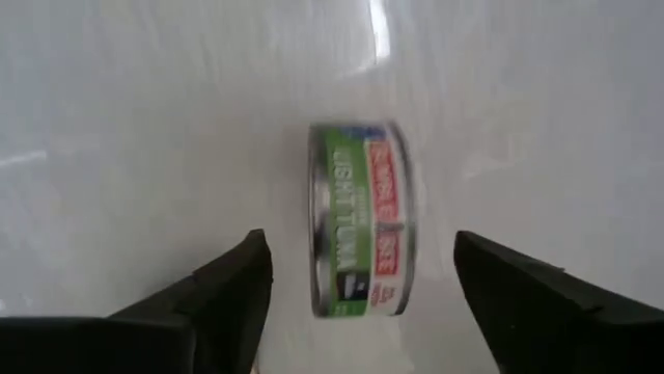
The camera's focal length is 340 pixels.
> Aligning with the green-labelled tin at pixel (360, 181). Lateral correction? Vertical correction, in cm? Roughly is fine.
Left 0 cm, then up 2 cm.
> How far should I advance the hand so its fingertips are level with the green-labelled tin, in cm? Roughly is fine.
1 cm.
